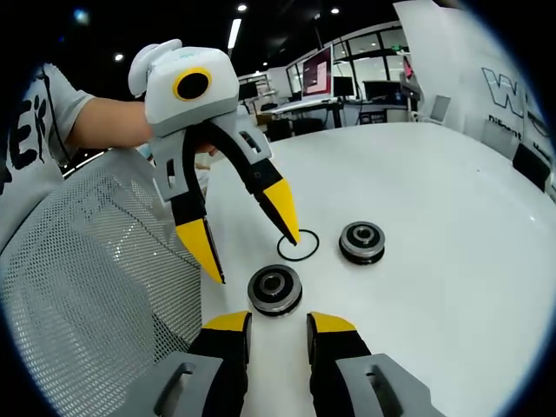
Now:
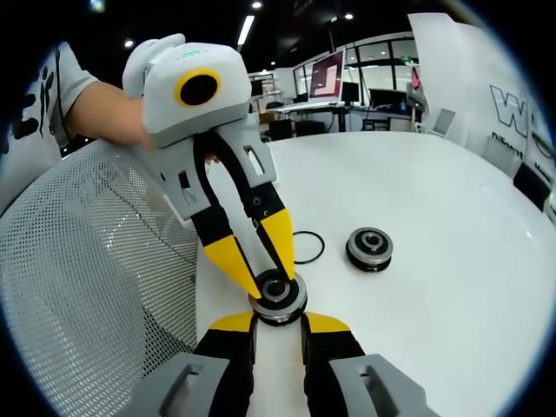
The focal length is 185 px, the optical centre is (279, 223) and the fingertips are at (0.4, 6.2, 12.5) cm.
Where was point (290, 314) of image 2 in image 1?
[286, 306]
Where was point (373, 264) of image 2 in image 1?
[366, 257]
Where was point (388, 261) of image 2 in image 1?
[381, 252]
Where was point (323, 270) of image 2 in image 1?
[318, 265]
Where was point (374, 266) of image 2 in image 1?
[368, 258]
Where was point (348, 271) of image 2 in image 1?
[342, 265]
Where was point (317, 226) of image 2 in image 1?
[312, 223]
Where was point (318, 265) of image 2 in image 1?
[313, 261]
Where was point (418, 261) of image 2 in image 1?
[412, 252]
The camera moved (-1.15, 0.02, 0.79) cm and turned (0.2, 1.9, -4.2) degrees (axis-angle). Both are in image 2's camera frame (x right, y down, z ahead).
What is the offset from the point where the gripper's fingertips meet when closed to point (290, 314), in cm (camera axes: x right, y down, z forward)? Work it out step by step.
Match in image 1: (286, 306)
Lens distortion: too large to triangulate
Depth ≈ 11.2 cm
Right of the camera ≈ 0.7 cm
Down from the camera ≈ 6.1 cm
Offset = (right, down, depth) - fingertips = (0.7, 6.1, 11.2) - (0.4, 6.2, 12.5) = (0.3, -0.1, -1.3) cm
If I closed now, would that point be between the fingertips? yes
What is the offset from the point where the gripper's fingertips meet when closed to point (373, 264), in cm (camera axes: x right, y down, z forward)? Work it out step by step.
Match in image 1: (366, 257)
Lens distortion: too large to triangulate
Depth ≈ 13.1 cm
Right of the camera ≈ 7.4 cm
Down from the camera ≈ 3.3 cm
Offset = (right, down, depth) - fingertips = (7.4, 3.3, 13.1) - (0.4, 6.2, 12.5) = (7.0, -2.9, 0.6) cm
If I closed now, would that point be between the fingertips? no
